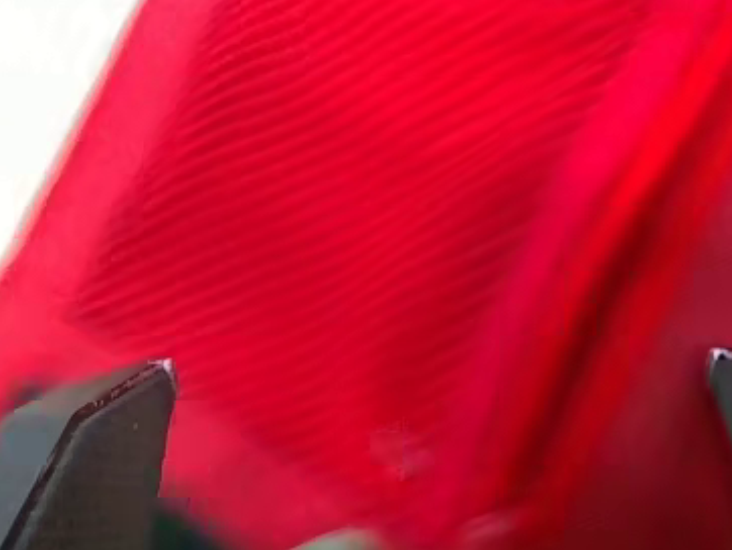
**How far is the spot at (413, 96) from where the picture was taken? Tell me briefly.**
Its depth is about 4.9 in.

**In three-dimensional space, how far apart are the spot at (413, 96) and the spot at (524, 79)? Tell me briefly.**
About 0.7 in, straight-line.

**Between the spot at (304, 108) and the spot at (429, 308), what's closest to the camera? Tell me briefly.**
The spot at (429, 308) is nearer the lens.

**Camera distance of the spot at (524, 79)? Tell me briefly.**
Roughly 4.7 in from the viewpoint.

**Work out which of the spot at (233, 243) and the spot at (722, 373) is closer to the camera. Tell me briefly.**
Closer: the spot at (722, 373)

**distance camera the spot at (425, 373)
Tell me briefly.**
4.2 in from the camera.

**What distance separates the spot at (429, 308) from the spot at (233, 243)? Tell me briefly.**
1.4 in

